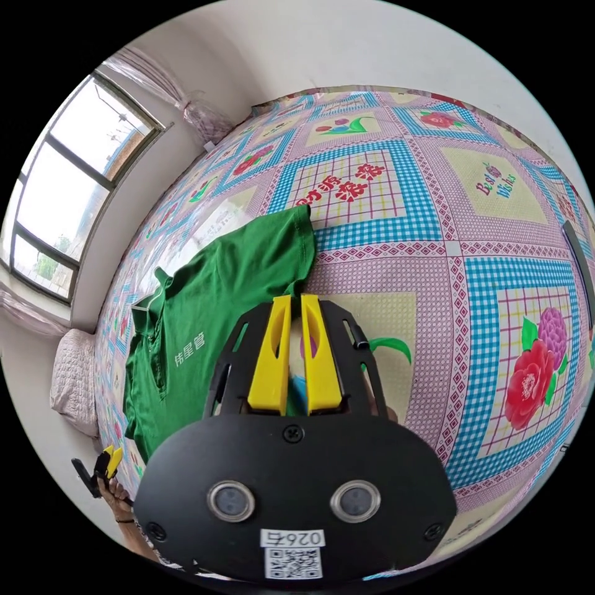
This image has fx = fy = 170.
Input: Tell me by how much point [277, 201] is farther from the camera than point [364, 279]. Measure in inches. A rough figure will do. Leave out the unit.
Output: 4
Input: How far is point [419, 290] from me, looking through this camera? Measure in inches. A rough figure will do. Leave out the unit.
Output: 6
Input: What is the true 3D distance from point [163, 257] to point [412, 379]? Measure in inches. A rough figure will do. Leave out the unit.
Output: 27
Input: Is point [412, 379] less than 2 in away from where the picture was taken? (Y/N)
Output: N
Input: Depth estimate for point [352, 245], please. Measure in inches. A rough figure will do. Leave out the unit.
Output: 8
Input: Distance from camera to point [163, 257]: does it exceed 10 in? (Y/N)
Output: Y
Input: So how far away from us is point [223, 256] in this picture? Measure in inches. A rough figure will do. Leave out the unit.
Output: 11
